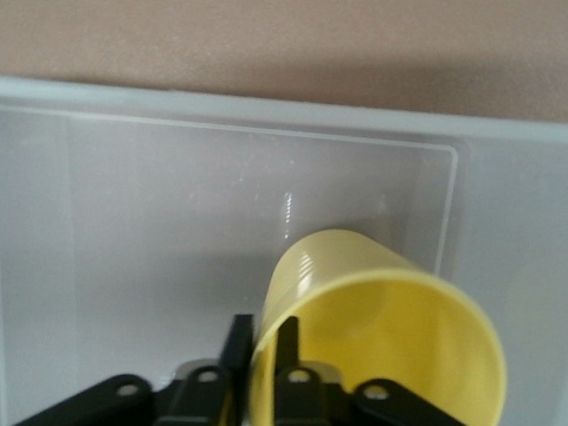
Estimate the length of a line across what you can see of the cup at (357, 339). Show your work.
True size ≈ 7.6 cm
Edges: (255, 352), (491, 323)
Size in pixels = sqrt((491 - 255)^2 + (352 - 323)^2) = 238 px
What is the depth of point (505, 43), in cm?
19.7
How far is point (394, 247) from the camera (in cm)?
21.5
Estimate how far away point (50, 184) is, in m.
0.210
